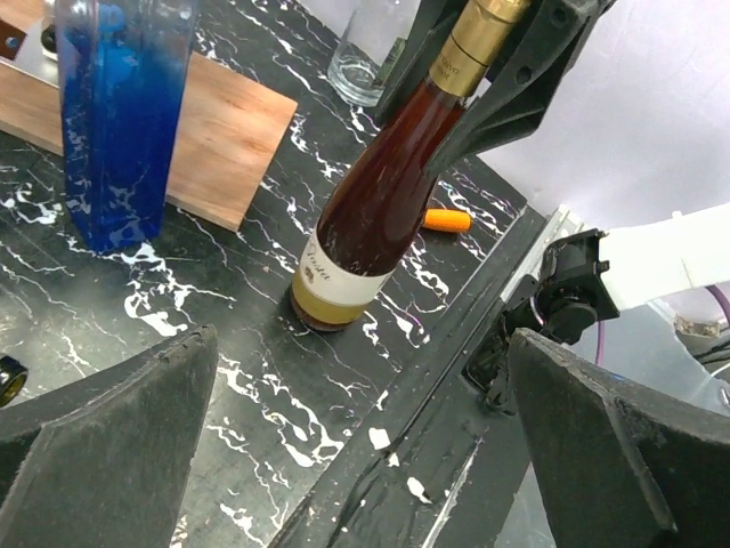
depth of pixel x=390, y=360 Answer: 48.5 centimetres.
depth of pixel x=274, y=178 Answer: 55.2 centimetres.
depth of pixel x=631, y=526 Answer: 7.9 centimetres.
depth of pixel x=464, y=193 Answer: 68.8 centimetres.
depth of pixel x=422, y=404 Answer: 47.6 centimetres.
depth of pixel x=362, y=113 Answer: 68.8 centimetres.
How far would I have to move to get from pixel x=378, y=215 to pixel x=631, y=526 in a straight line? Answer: 28.0 centimetres.
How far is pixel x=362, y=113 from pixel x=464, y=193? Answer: 18.1 centimetres.
